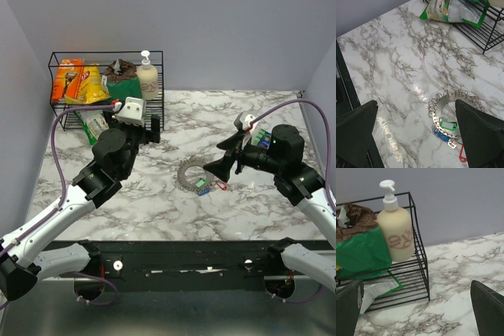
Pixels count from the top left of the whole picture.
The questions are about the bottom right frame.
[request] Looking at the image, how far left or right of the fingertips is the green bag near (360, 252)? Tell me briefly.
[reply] Probably 12.8 cm to the left.
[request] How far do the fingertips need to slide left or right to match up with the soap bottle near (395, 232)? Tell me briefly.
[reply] 5.8 cm to the left, more or less.
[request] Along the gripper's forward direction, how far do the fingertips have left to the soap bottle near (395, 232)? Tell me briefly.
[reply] 23.7 cm or so.
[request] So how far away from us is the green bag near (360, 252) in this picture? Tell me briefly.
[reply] Somewhere near 39.9 cm.
